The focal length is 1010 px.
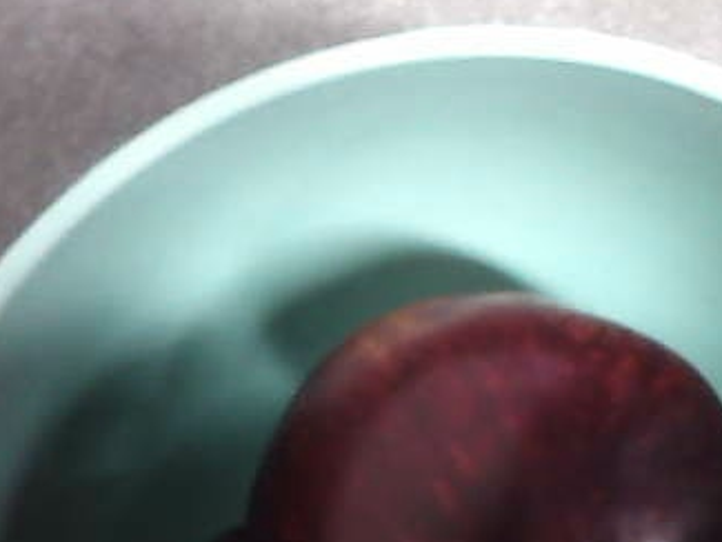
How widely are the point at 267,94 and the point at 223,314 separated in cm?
4.2

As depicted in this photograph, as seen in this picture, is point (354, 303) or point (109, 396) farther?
point (354, 303)

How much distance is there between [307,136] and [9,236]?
0.210 ft

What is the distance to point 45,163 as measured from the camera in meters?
0.162

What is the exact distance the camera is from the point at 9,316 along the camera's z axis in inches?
4.08

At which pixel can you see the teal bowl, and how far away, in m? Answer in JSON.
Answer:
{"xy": [445, 52], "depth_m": 0.105}

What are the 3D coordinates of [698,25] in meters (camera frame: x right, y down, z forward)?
(0.056, -0.041, 0.165)

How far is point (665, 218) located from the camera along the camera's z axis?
0.429ft

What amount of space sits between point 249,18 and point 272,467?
3.30 inches

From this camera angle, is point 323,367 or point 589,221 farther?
point 589,221

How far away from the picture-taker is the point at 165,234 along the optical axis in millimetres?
118

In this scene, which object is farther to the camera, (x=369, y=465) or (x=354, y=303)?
(x=354, y=303)

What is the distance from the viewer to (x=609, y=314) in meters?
0.149

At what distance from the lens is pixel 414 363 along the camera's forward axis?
102 mm

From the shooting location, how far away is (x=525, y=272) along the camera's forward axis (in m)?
0.148

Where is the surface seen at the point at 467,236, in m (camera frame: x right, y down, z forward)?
(0.015, -0.005, 0.144)

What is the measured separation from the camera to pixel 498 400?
9.7cm

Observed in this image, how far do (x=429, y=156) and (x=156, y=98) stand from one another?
0.053m
